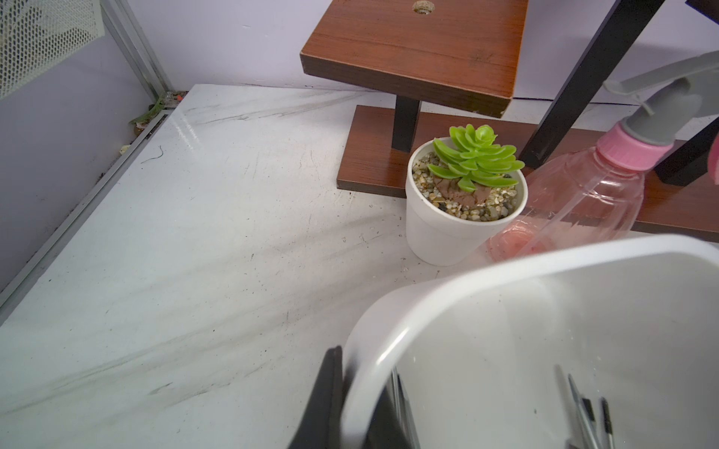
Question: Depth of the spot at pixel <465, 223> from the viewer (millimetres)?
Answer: Around 184 mm

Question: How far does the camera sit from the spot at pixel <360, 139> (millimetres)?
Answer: Around 344 mm

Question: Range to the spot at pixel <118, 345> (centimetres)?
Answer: Around 21.7 cm

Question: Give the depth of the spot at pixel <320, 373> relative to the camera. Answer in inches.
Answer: Around 3.2 in

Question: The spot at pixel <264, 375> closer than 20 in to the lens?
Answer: Yes

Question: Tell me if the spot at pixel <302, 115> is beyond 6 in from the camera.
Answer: Yes

